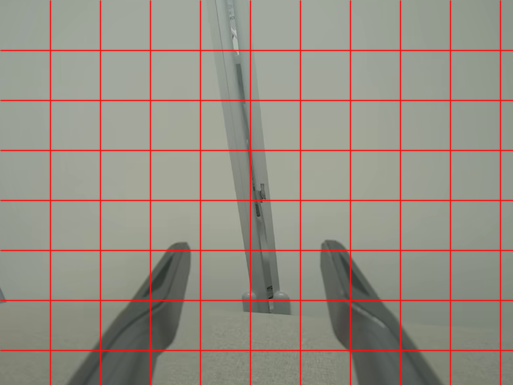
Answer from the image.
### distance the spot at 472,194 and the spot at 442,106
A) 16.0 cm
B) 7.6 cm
A

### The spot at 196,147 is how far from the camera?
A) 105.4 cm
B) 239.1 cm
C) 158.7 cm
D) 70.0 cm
D

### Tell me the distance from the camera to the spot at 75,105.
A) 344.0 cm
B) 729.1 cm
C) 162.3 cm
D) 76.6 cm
D

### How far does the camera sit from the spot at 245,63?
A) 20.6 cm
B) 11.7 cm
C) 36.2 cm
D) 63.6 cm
D

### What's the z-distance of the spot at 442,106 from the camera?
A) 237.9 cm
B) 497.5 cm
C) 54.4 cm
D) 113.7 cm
C

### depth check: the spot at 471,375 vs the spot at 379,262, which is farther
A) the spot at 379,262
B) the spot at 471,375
A

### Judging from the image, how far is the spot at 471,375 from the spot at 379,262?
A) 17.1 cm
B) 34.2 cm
B

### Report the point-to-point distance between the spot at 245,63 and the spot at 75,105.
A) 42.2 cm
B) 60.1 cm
A

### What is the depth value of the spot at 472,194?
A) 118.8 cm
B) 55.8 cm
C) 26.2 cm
B

